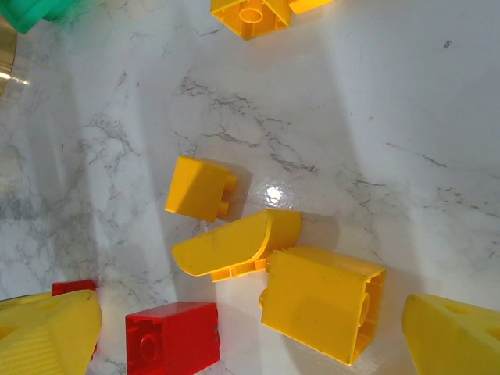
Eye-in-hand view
### If a robot told to pick up whichever of the big yellow brick @ x=324, y=301 or the loose red brick @ x=172, y=337 is on the right grabbed the wrong one, which did it grab?
the loose red brick

### Which piece, right or left, would the small yellow brick @ x=199, y=187 land in if the picture were sliced top to bottom at a point between the small yellow brick @ x=199, y=187 and the big yellow brick @ x=324, y=301?
left

### Would a person facing the camera need to reach to their left to get the loose red brick @ x=172, y=337?
no

